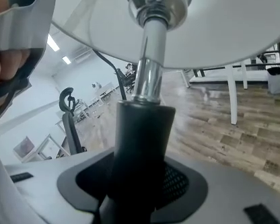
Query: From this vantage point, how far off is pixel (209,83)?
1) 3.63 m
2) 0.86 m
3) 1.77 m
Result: 3
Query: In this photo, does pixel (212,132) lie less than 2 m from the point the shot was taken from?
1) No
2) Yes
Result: 2
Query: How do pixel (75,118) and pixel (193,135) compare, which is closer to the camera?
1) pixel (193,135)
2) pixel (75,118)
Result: 1
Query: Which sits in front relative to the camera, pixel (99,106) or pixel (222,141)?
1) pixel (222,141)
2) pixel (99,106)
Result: 1
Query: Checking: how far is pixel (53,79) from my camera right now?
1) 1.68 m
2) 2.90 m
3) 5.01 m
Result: 3
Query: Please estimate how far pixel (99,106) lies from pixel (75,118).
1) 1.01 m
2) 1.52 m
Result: 2
